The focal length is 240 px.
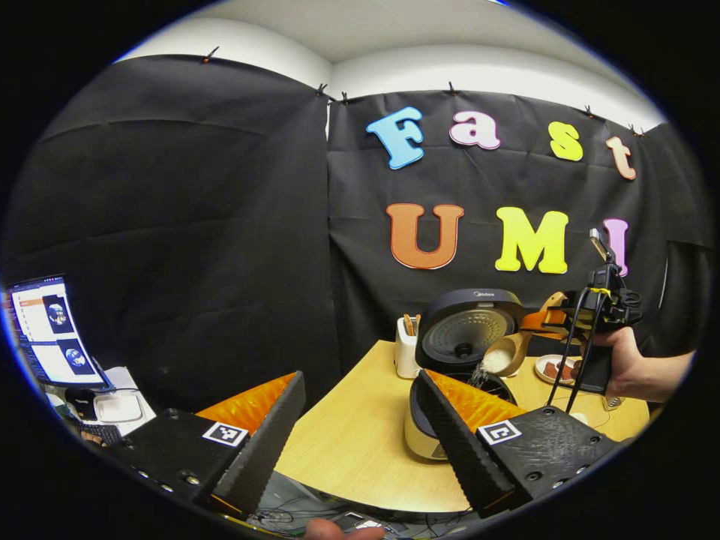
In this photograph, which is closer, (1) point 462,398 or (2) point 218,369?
(1) point 462,398

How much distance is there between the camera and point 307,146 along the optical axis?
2.857 feet

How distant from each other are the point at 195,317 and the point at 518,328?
2.734 ft

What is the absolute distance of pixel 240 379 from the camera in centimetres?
69.8

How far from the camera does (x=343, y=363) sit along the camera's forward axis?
1.107 metres

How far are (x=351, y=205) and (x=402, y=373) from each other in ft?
2.536

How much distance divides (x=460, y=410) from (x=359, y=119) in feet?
4.078

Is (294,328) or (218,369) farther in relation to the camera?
(294,328)

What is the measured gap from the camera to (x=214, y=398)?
0.605 m

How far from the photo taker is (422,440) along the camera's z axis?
30.8 centimetres

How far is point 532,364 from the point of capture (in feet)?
2.053

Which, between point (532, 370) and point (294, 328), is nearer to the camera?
point (532, 370)

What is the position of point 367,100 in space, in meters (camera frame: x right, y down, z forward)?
(0.026, -0.953, 0.906)

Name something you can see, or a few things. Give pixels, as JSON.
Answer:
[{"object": "open rice cooker", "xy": [425, 424]}]

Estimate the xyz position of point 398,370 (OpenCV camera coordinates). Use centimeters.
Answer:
(11.9, 35.8, 68.1)

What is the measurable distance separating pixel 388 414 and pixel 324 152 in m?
1.129

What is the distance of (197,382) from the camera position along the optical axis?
1.865ft

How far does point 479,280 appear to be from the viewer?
870mm
